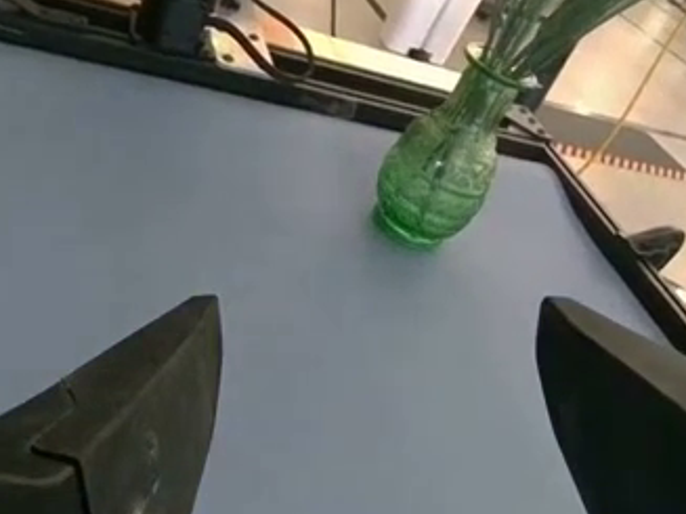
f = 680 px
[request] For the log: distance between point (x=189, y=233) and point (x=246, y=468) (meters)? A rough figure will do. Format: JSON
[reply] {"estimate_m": 0.15}
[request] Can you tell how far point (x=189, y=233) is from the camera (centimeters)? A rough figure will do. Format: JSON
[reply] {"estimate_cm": 39}
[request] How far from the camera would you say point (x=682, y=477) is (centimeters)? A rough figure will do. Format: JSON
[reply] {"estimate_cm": 7}
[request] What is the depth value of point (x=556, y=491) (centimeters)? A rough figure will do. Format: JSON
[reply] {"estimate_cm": 36}
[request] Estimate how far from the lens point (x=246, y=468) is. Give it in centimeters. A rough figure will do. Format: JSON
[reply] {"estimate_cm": 29}
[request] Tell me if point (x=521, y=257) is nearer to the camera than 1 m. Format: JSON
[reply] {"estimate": true}
